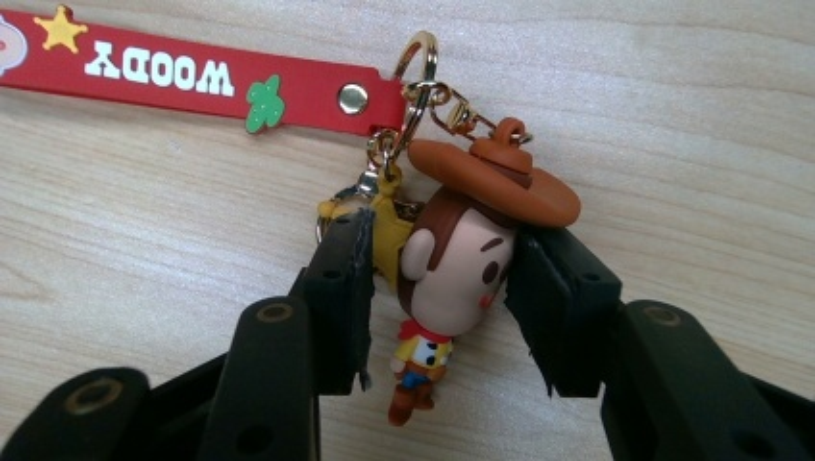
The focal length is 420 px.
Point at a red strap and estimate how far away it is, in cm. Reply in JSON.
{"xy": [131, 68], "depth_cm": 9.8}
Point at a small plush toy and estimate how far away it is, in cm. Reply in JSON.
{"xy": [498, 194], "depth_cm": 7.4}
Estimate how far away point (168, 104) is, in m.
0.101
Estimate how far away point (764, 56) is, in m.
0.109
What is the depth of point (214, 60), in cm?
10.1
